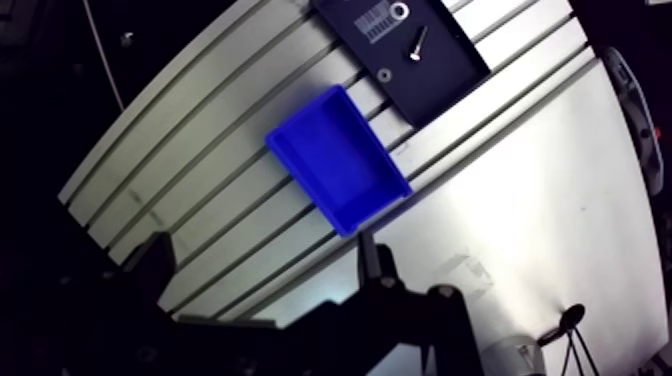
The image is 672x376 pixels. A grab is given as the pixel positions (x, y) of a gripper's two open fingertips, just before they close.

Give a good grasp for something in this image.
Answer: [[286, 173], [322, 175]]

